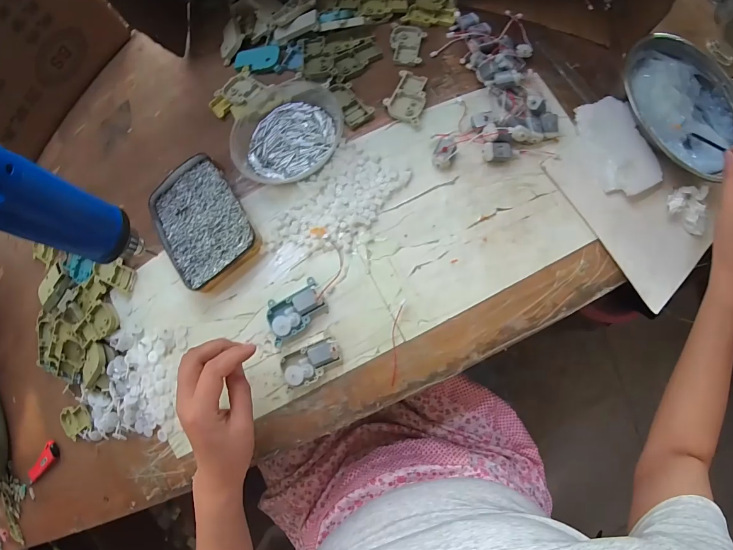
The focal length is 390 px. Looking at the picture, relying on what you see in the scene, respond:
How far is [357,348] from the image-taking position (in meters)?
0.359

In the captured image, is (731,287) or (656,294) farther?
(656,294)

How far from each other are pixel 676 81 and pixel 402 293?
0.454 metres

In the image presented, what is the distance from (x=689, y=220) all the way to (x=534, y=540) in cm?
38.6

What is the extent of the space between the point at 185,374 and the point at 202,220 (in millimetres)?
171

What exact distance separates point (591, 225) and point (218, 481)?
43.2 centimetres

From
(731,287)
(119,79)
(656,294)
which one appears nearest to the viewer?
(731,287)

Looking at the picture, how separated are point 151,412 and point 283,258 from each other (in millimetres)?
224

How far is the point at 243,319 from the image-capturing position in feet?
1.218

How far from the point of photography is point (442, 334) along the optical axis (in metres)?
0.356

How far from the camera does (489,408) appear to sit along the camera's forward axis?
1.496 ft

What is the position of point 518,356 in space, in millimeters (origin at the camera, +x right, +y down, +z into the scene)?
(416, 220, 994)

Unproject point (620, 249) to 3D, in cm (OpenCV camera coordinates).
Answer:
(26.7, -3.4, 35.1)

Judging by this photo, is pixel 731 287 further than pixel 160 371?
No

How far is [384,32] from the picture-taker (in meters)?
0.402

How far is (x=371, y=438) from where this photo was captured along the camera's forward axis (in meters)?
0.479

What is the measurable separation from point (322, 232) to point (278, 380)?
148 millimetres

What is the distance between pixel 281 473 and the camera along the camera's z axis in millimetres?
460

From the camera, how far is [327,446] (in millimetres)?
474

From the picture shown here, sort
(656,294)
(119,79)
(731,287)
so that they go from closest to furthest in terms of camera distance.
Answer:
1. (731,287)
2. (656,294)
3. (119,79)

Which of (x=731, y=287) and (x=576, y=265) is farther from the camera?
(x=576, y=265)

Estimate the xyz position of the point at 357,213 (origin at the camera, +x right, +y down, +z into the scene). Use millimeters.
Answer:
(-10, -59, 373)

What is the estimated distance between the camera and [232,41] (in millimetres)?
396
